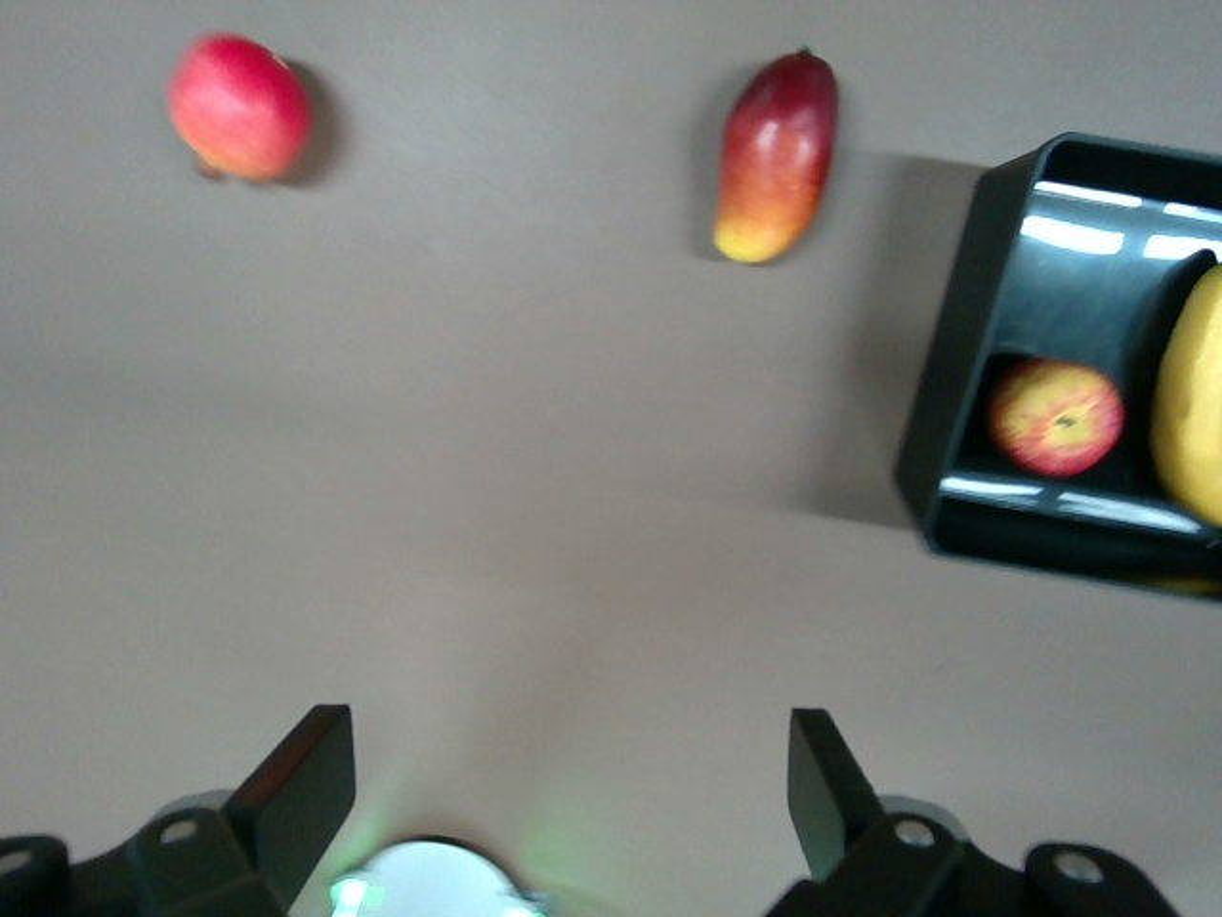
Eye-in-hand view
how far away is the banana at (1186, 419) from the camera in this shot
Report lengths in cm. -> 47
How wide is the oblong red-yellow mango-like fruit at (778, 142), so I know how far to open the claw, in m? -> 0.06
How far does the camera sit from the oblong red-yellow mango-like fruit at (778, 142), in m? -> 0.42
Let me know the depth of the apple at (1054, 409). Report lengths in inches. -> 18
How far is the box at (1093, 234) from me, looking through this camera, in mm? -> 481
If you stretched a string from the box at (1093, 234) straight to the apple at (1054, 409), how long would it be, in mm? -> 129
